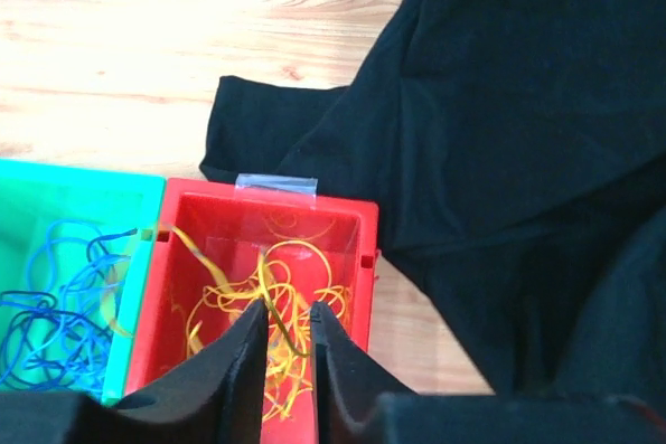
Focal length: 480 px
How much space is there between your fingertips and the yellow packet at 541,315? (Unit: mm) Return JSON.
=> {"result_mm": null}
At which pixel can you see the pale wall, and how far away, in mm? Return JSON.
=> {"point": null, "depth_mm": null}
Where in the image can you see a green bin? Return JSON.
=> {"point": [41, 169]}
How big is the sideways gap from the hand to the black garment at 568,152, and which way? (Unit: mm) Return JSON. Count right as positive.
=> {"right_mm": 131}
